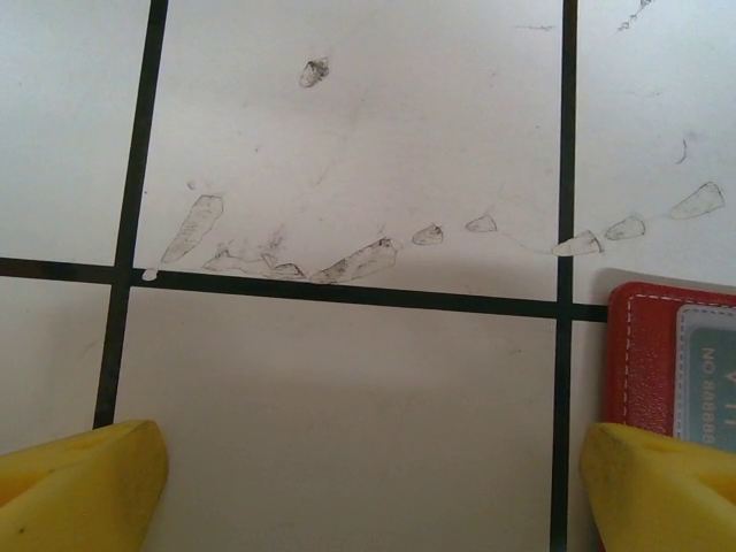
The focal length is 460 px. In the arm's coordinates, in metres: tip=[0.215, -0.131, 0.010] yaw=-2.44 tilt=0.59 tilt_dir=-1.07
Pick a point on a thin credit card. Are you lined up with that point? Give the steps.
Thin credit card: at (706, 328)
Spot straight below the gripper: (369, 438)
Offset right in the image ≈ 0.074 m
Offset up in the image ≈ 0.024 m
Image right, in the arm's axes = (cos(yaw), sin(yaw)) = (cos(-2.44), sin(-2.44)) = (-0.764, -0.645)
Image up, in the arm's axes = (-sin(yaw), cos(yaw)) = (0.645, -0.764)
Move = offset right × image right + offset up × image up = 0.074 × (-0.764, -0.645) + 0.024 × (0.645, -0.764) = (-0.041, -0.066) m
Target = tip + move = (0.215, -0.131) + (-0.041, -0.066) = (0.174, -0.197) m
Distance to move = √((-0.041)² + (-0.066)²) = 0.078 m
Lined up (within 0.02 m)? 0.078 ≥ 0.02, so no
